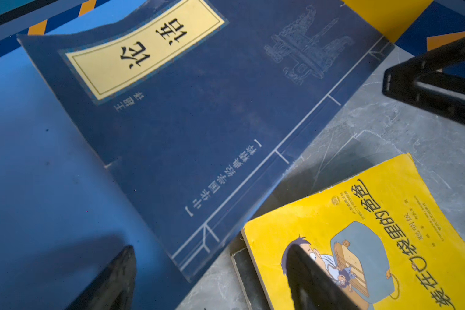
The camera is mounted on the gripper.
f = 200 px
Q1. Determine the lateral and vertical displacement of the end effector required to align it with the navy book seen at 198,92 in the gripper's own frame.
(a) left 1 cm, then up 6 cm (b) left 1 cm, then down 6 cm
A1. a

Q2. Determine the lateral and vertical displacement of the end effector required to align it with the yellow label seen at 111,65 in the gripper's own frame.
(a) right 5 cm, then up 7 cm (b) left 5 cm, then up 7 cm (c) left 5 cm, then down 7 cm (d) right 5 cm, then down 7 cm
A2. b

Q3. Please find the distance between the yellow book seen at 373,230 and the gripper's fingertips.
(a) 10 cm (b) 21 cm
A3. b

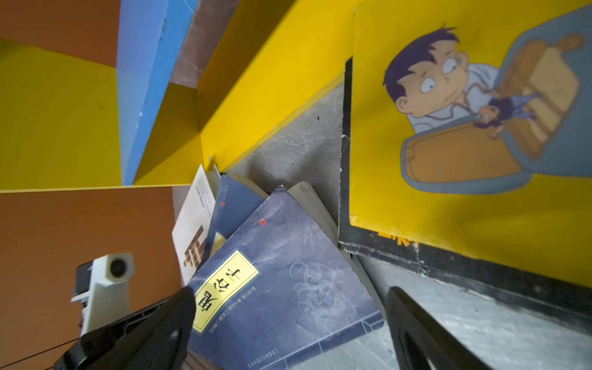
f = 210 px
Q4. Determine the lateral and vertical displacement of the end effector required to align it with the yellow cartoon book seen at 467,157 in the gripper's own frame.
(a) right 9 cm, then up 5 cm (b) left 9 cm, then down 5 cm (c) left 9 cm, then up 5 cm (d) right 9 cm, then down 5 cm
A4. a

Q5. Please find the distance between the yellow label seen at 237,271 and the gripper's fingertips.
(a) 8 cm (b) 14 cm
A5. b

